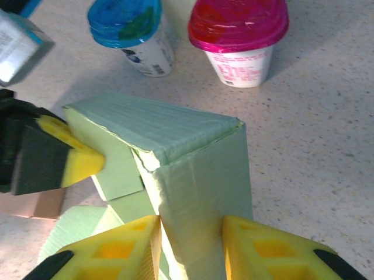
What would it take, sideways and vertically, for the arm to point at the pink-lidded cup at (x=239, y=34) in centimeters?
Right: 4.6cm, up: 6.8cm.
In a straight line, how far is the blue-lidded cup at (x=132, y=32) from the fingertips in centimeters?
Roughly 24.8cm.
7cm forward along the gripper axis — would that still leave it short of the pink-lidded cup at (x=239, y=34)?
Yes.
